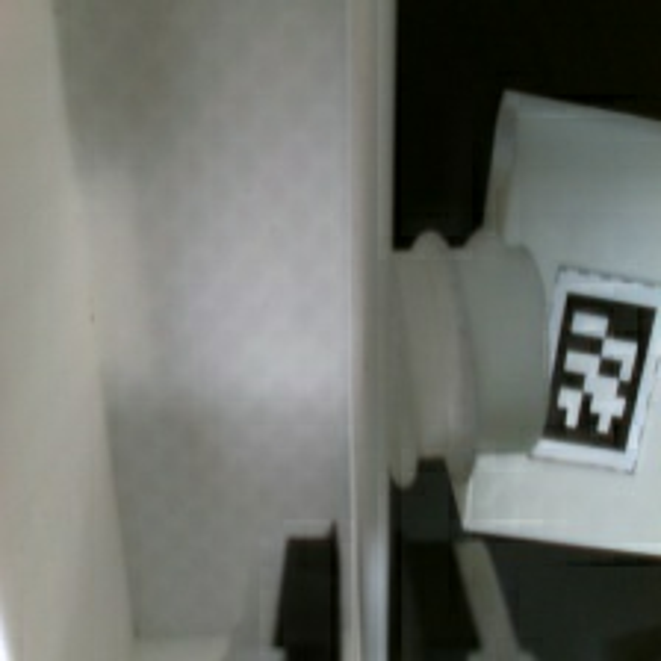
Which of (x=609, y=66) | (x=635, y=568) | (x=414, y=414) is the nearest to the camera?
(x=414, y=414)

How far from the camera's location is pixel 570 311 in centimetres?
9.7

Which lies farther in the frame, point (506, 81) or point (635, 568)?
point (635, 568)

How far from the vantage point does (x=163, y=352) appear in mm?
99

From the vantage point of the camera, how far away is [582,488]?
0.347ft

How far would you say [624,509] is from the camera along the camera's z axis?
4.22 inches

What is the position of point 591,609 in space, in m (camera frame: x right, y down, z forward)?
(0.071, 0.044, 0.130)

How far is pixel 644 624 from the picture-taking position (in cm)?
13.1

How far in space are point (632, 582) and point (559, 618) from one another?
20 millimetres

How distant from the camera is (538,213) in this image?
9.2cm

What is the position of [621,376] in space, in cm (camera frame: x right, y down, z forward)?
(6.1, 0.6, 10.0)

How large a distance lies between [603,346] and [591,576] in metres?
0.048

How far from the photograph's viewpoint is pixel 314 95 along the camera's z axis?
89 mm

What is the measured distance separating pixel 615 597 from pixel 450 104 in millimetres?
92

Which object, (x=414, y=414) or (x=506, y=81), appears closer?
(x=414, y=414)

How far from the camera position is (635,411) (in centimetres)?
10.2

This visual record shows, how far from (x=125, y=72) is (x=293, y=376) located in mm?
46

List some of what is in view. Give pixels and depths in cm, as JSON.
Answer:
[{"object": "tagged block", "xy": [576, 326], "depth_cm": 9.7}]
